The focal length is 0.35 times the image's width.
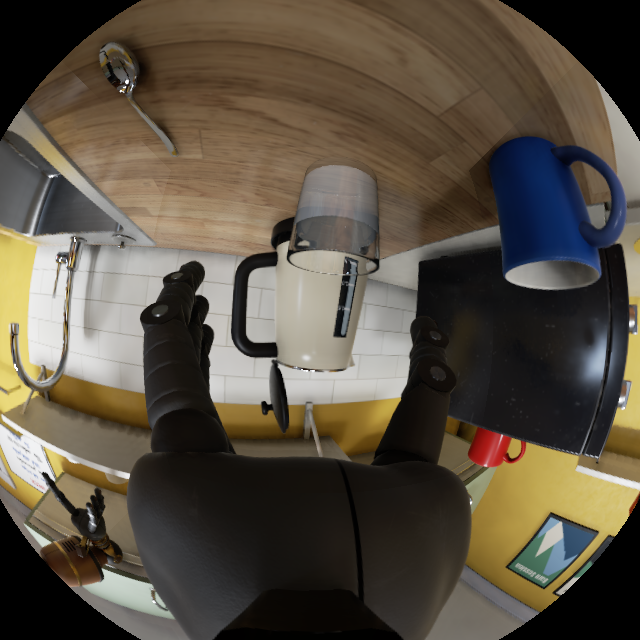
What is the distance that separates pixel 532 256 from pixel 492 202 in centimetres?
13.2

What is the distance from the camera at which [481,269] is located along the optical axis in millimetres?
258

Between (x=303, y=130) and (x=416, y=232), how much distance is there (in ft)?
0.718

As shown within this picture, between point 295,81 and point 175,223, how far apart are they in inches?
12.87

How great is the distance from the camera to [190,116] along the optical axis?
3.67 inches

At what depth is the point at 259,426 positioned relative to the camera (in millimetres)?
544

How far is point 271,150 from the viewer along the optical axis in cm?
14.8

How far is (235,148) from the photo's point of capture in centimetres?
14.1

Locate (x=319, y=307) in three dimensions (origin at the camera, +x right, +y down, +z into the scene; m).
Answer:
(-0.001, -0.016, 0.289)

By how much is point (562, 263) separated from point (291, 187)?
27.1 centimetres

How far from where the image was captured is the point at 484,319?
252mm

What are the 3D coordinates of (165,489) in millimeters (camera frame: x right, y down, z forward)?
(-24, 27, 21)

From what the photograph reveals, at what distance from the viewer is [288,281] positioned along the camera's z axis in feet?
0.984

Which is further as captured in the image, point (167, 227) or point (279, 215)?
point (167, 227)

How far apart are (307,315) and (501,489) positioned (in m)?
1.170

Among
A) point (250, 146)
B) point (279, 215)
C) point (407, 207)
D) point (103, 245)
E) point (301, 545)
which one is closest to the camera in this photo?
point (301, 545)

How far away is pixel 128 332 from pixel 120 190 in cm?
38.8

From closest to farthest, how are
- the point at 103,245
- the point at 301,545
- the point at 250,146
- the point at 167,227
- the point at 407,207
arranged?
1. the point at 301,545
2. the point at 250,146
3. the point at 407,207
4. the point at 167,227
5. the point at 103,245

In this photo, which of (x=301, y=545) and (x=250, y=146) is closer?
(x=301, y=545)

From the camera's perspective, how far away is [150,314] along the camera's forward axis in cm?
6.4

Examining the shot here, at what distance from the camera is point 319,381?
0.600 meters

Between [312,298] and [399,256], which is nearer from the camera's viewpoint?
[312,298]

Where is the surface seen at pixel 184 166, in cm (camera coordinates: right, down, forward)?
(-13.8, -15.6, 15.6)
